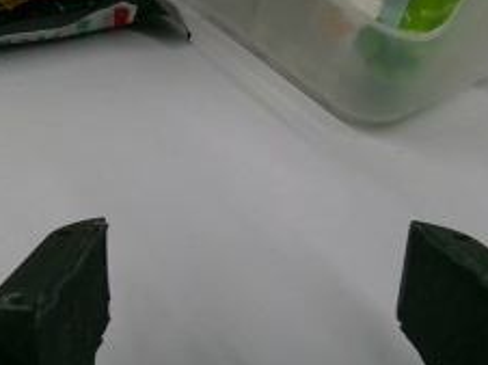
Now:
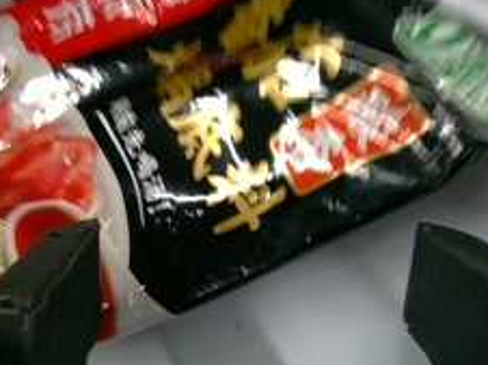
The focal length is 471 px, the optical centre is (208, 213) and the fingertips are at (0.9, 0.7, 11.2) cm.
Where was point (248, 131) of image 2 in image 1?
out of view
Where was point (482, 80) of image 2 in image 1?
out of view
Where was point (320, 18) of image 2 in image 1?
out of view
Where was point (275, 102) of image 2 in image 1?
out of view
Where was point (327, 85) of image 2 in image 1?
out of view
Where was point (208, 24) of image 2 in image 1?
out of view
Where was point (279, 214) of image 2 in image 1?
[24, 6]
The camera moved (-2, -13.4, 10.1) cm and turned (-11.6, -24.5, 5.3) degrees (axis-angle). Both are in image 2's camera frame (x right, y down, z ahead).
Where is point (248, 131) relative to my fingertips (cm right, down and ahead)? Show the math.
In image 1: out of view, so can't triangulate
Estimated depth ≈ 11.8 cm
Right of the camera = (x - centre x) × depth / focal length = (248 - 208) × 11.8 / 471 = 1.0 cm
Down from the camera = (y - centre y) × depth / focal length = (131 - 213) × 11.8 / 471 = -2.1 cm
Offset = (right, down, depth) - fingertips = (1.0, -2.1, 11.8) - (0.9, 0.7, 11.2) = (0.1, -2.8, 0.6) cm
Is that point where the fingertips would close? no
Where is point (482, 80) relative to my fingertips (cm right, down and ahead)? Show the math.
In image 1: out of view, so can't triangulate
Estimated depth ≈ 10.0 cm
Right of the camera = (x - centre x) × depth / focal length = (482 - 208) × 10.0 / 471 = 5.8 cm
Down from the camera = (y - centre y) × depth / focal length = (80 - 213) × 10.0 / 471 = -2.8 cm
Offset = (right, down, depth) - fingertips = (5.8, -2.8, 10.0) - (0.9, 0.7, 11.2) = (4.9, -3.5, -1.2) cm
Is that point where the fingertips would close? no
